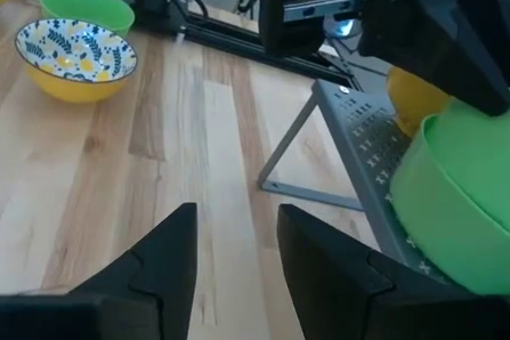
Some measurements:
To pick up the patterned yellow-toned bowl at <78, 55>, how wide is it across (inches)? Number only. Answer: 4.5
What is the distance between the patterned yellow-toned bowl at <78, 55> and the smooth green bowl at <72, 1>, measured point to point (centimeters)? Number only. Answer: 12.7
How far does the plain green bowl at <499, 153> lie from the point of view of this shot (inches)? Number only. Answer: 6.6
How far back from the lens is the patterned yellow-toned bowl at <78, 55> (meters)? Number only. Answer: 0.433
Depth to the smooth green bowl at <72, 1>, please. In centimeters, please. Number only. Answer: 51.0
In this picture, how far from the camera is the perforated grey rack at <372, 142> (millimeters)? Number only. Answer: 280
